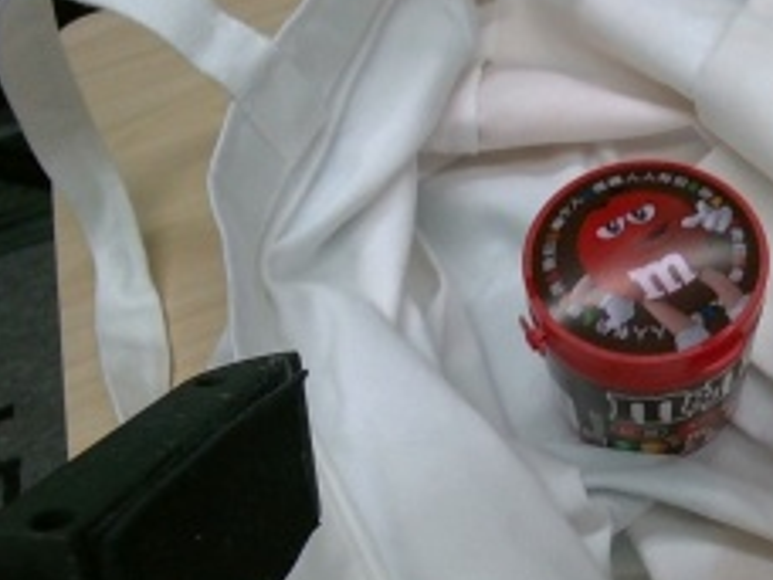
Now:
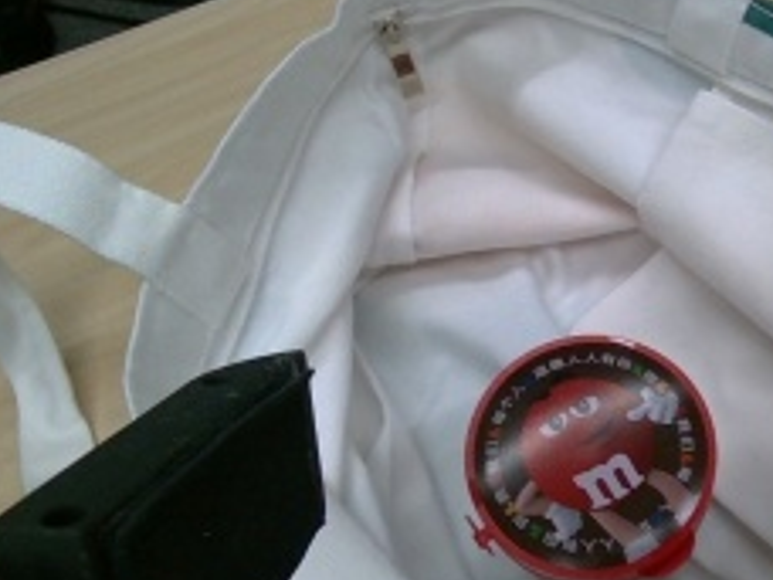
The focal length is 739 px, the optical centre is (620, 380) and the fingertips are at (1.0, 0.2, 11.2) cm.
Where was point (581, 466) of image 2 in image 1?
[635, 263]
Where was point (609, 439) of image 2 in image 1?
[663, 242]
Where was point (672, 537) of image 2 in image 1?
[724, 330]
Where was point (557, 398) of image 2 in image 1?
[615, 206]
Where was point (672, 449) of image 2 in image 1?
[725, 256]
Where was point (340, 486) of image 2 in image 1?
[395, 322]
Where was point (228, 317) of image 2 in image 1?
[304, 158]
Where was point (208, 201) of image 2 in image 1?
[295, 44]
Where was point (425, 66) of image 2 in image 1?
out of view
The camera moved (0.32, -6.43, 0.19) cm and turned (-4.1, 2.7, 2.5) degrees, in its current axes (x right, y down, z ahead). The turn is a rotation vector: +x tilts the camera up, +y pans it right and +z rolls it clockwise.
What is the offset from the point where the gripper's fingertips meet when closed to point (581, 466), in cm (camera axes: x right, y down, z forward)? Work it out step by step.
Match in image 1: (635, 263)
Lens distortion: small
With the camera's turn undone = (635, 263) rotated by (4.1, -2.7, -2.5) degrees = (594, 208)
Shift in y = 208 - 466 = -258 px
Pixels from centre = 208 - 380 = -172 px
Depth = (focal length · move down - pixels from centre · move ahead) / shift = (739 · (-6.43) - (-172) · 0.19) / (-258) = (-4751.77 - (-32.68)) / (-258) = -4719.09 / (-258) = 18.3 cm
Right of the camera = (x - centre x) · depth / focal length = (581 - 620) · 18.3 / 739 = -1.0 cm
Down from the camera = (y - centre y) · depth / focal length = (466 - 380) · 18.3 / 739 = 2.1 cm
From the fingertips = (right, down, depth) - fingertips = (-1.0, 2.1, 18.3) - (1.0, 0.2, 11.2) = (-2.0, 1.9, 7.1) cm
Between the fingers? no
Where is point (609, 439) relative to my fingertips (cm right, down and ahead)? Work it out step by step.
Match in image 1: (663, 242)
Lens distortion: small
With the camera's turn undone = (663, 242) rotated by (4.1, -2.7, -2.5) degrees = (621, 186)
Shift in y = 186 - 439 = -253 px
Pixels from centre = 186 - 380 = -194 px
Depth = (focal length · move down - pixels from centre · move ahead) / shift = (739 · (-6.43) - (-194) · 0.19) / (-253) = (-4751.77 - (-36.86)) / (-253) = -4714.91 / (-253) = 18.6 cm
Right of the camera = (x - centre x) · depth / focal length = (609 - 620) · 18.6 / 739 = -0.3 cm
Down from the camera = (y - centre y) · depth / focal length = (439 - 380) · 18.6 / 739 = 1.5 cm
From the fingertips = (right, down, depth) - fingertips = (-0.3, 1.5, 18.6) - (1.0, 0.2, 11.2) = (-1.3, 1.3, 7.4) cm
Between the fingers? no
